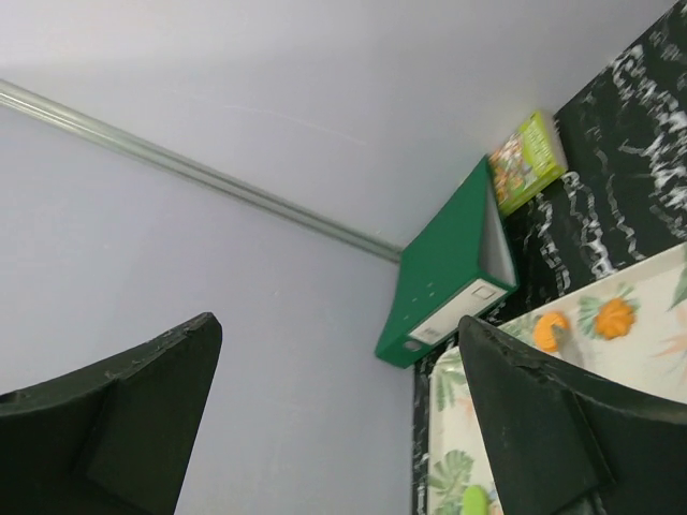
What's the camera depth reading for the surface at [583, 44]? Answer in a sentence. From the viewpoint of this photo, the surface at [583, 44] is 0.586 metres away.
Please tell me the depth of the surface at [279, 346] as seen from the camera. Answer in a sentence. The surface at [279, 346] has a depth from the camera of 0.749 metres.
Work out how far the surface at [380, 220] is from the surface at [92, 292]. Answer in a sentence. The surface at [380, 220] and the surface at [92, 292] sit about 0.561 metres from each other.
